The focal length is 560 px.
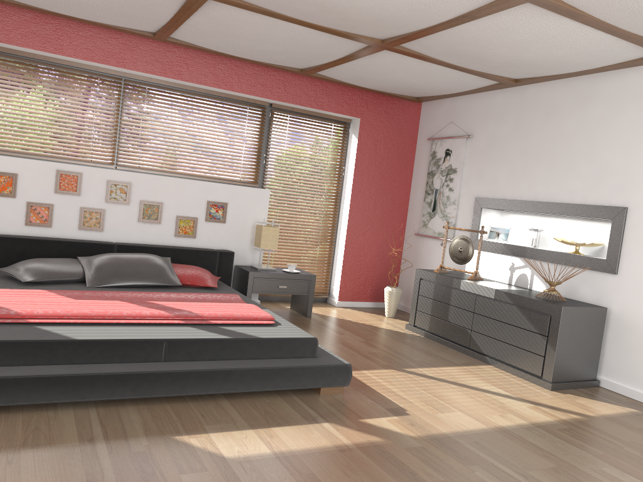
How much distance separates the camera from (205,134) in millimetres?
5577

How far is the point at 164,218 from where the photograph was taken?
16.9 feet

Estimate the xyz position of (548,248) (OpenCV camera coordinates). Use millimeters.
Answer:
(2063, 71, 5060)

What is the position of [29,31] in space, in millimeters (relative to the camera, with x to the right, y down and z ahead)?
(-2397, -1721, 4576)

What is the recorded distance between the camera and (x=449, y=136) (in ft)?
19.7

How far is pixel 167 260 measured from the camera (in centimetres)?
469

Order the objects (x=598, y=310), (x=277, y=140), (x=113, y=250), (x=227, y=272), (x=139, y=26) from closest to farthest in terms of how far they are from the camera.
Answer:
(x=598, y=310) < (x=139, y=26) < (x=113, y=250) < (x=227, y=272) < (x=277, y=140)

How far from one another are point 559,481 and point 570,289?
7.63 feet

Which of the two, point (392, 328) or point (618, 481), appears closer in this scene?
point (618, 481)

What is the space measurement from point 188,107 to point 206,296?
7.25 feet

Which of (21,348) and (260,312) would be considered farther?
(260,312)

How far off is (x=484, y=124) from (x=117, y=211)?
3.61 m

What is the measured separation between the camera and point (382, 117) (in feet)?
20.5

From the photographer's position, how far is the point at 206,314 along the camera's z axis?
3.47 meters

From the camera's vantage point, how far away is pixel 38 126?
4827mm

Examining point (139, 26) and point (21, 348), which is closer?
point (21, 348)

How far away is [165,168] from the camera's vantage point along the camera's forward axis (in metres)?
5.44

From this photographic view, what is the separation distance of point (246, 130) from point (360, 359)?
2740 millimetres

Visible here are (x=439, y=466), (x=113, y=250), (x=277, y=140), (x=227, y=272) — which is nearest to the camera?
(x=439, y=466)

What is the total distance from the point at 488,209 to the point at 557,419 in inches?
101

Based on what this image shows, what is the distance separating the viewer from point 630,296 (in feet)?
13.4

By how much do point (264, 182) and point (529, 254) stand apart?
2.72m

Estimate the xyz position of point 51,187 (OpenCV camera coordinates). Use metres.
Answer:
(-2.28, -0.45, 4.69)
